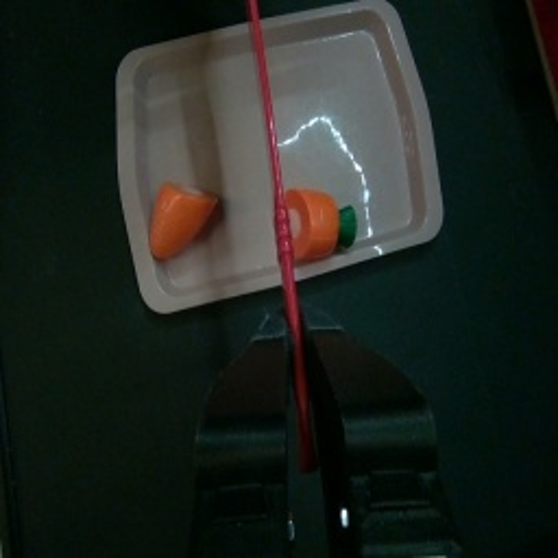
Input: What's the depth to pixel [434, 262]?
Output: 0.252 m
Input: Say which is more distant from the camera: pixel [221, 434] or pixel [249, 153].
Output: pixel [249, 153]
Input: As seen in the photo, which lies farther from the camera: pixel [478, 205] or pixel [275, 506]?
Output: pixel [478, 205]
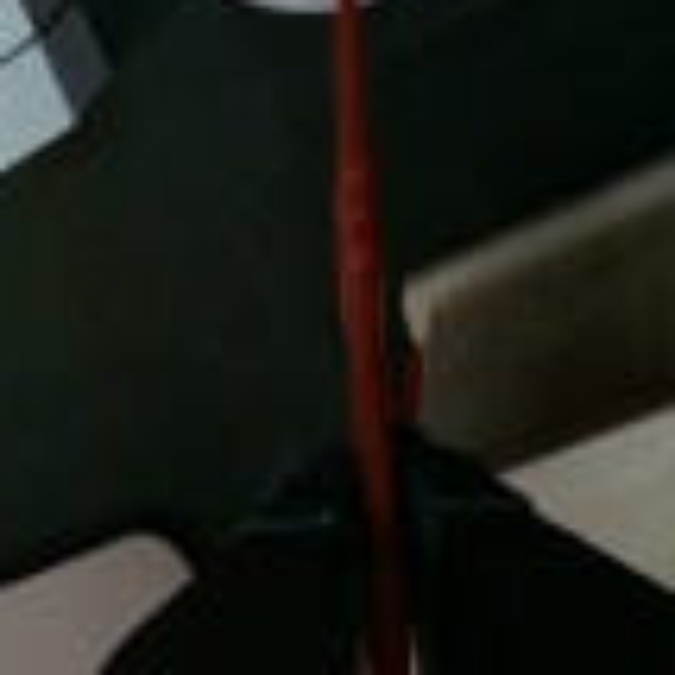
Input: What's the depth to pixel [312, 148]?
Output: 0.332 m
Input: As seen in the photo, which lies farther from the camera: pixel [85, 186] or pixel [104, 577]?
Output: pixel [104, 577]
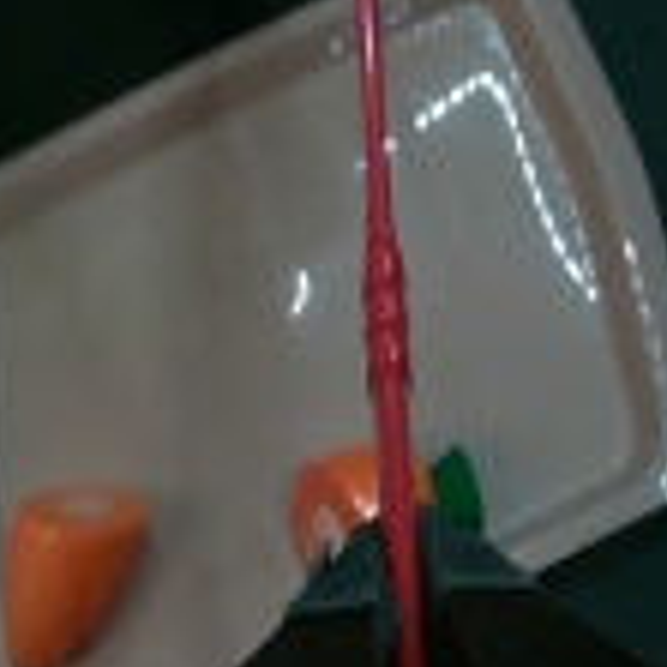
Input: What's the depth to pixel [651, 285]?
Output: 0.271 m
